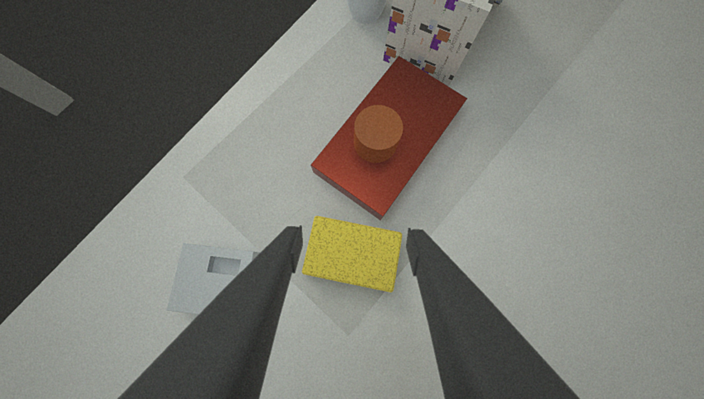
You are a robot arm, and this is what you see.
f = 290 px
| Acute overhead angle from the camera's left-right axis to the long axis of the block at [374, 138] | 54° |
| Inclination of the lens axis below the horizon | 77° |
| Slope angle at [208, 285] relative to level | 0° |
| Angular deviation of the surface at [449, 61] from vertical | 0° |
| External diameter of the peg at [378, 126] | 4.8 cm |
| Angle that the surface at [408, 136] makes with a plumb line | 90° |
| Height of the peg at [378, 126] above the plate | 3.6 cm |
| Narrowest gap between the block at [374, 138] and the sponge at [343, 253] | 1.2 cm |
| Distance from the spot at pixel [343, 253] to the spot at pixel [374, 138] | 12.0 cm |
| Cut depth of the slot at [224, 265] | 1.1 cm |
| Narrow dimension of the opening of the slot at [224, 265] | 1.6 cm |
